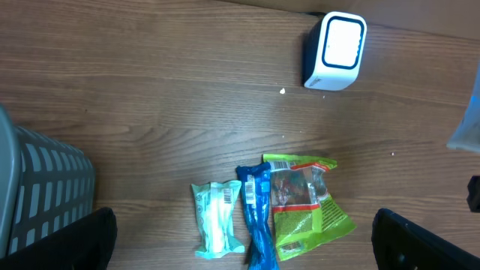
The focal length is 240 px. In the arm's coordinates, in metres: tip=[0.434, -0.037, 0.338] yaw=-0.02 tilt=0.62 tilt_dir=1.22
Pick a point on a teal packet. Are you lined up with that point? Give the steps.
Teal packet: at (215, 195)
Going straight down, the gripper lands at: (195, 178)
Gap right in the picture ≈ 0.032 m
Gap up in the picture ≈ -0.026 m
Picture right, in the arm's axes = (cos(yaw), sin(yaw)) = (cos(-0.02), sin(-0.02)) = (1.000, -0.020)
Picture up, in the arm's axes = (-sin(yaw), cos(yaw)) = (0.020, 1.000)
Move = gap right × picture right + gap up × picture up = 0.032 × (1.000, -0.020) + (-0.026) × (0.020, 1.000) = (0.031, -0.027) m
New position = tip + move = (0.434, -0.037) + (0.031, -0.027) = (0.465, -0.064) m
Distance to move = √(0.031² + (-0.027)²) = 0.041 m
Lined up (within 0.02 m)? 0.041 ≥ 0.02, so no
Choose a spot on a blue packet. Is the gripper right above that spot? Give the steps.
Blue packet: at (253, 175)
Going straight down, the gripper lands at: (195, 178)
Gap right in the picture ≈ 0.098 m
Gap up in the picture ≈ 0.005 m
Picture right, in the arm's axes = (cos(yaw), sin(yaw)) = (cos(-0.02), sin(-0.02)) = (1.000, -0.020)
Picture up, in the arm's axes = (-sin(yaw), cos(yaw)) = (0.020, 1.000)
Move = gap right × picture right + gap up × picture up = 0.098 × (1.000, -0.020) + 0.005 × (0.020, 1.000) = (0.098, 0.003) m
New position = tip + move = (0.434, -0.037) + (0.098, 0.003) = (0.532, -0.034) m
Distance to move = √(0.098² + 0.003²) = 0.098 m
Lined up (within 0.02 m)? 0.098 ≥ 0.02, so no
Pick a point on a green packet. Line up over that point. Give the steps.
Green packet: at (312, 222)
Going straight down, the gripper lands at: (195, 178)
Gap right in the picture ≈ 0.198 m
Gap up in the picture ≈ -0.074 m
Picture right, in the arm's axes = (cos(yaw), sin(yaw)) = (cos(-0.02), sin(-0.02)) = (1.000, -0.020)
Picture up, in the arm's axes = (-sin(yaw), cos(yaw)) = (0.020, 1.000)
Move = gap right × picture right + gap up × picture up = 0.198 × (1.000, -0.020) + (-0.074) × (0.020, 1.000) = (0.197, -0.078) m
New position = tip + move = (0.434, -0.037) + (0.197, -0.078) = (0.631, -0.115) m
Distance to move = √(0.197² + (-0.078)²) = 0.212 m
Lined up before the move (within 0.02 m)? 0.212 ≥ 0.02, so no
